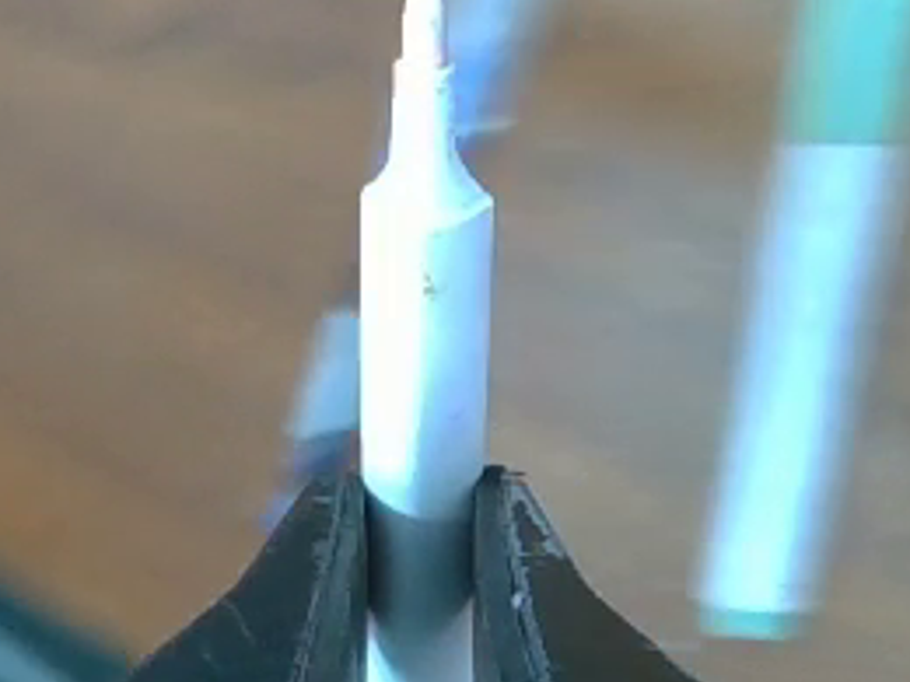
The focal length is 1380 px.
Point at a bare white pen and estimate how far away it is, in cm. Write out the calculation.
Pixel: (425, 211)
Endpoints: (362, 449), (484, 449)
Apparent size = 484 - 362 = 122 px
Actual size ≈ 1.2 cm
Depth = focal length × actual size / apparent size = 1380 × 1.2 / 122 = 13.6 cm
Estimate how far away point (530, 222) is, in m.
0.279
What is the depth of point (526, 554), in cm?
11.9
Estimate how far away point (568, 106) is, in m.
0.271
